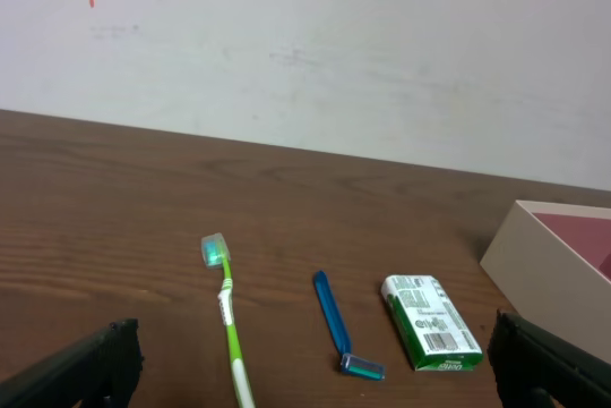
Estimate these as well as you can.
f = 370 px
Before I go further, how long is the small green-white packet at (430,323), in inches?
About 3.4 in, I think.
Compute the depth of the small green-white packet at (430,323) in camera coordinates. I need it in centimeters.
Roughly 30.3 cm from the viewpoint.
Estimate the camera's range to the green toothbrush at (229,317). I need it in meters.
The green toothbrush at (229,317) sits about 0.291 m away.
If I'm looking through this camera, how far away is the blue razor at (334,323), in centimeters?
That's 30.9 cm.
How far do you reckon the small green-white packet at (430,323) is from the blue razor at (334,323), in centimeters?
Roughly 7.9 cm.
